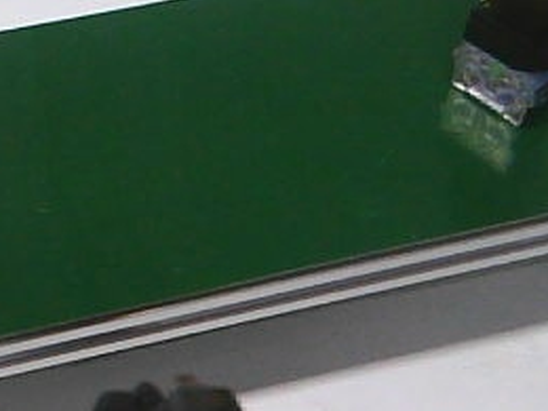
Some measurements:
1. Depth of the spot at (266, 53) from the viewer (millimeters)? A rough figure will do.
The camera is 416 mm from the spot at (266, 53).
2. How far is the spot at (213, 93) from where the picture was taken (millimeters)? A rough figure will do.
That's 401 mm.
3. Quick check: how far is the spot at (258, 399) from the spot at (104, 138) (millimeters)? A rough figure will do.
Roughly 116 mm in a straight line.
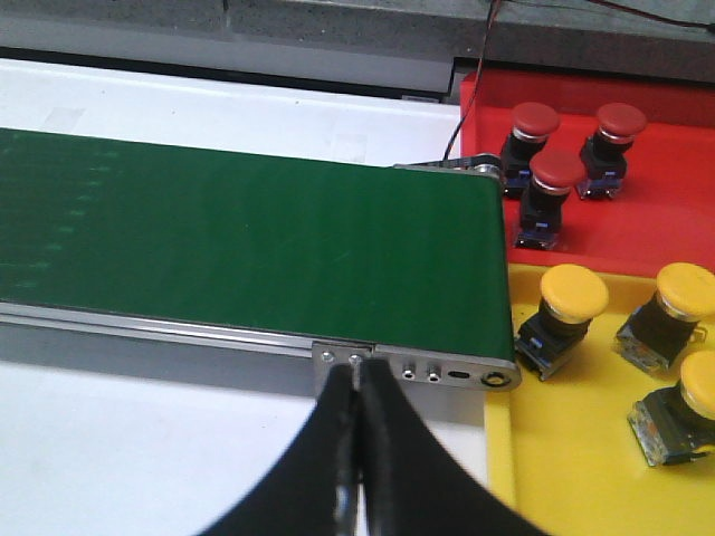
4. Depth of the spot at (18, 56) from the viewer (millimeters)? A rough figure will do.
The camera is 606 mm from the spot at (18, 56).
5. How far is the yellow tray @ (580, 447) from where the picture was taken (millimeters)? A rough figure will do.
That's 333 mm.
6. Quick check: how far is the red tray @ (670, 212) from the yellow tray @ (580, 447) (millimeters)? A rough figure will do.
Roughly 240 mm in a straight line.
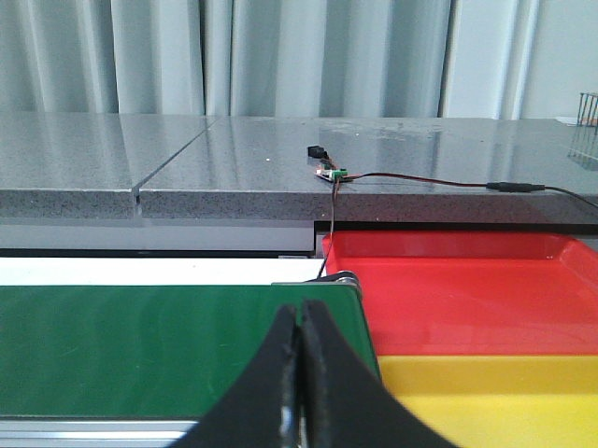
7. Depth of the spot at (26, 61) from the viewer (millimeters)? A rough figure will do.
The camera is 1192 mm from the spot at (26, 61).
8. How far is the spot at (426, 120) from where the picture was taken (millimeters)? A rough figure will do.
That's 1135 mm.
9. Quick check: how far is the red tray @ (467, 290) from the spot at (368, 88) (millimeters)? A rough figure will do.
Roughly 778 mm in a straight line.
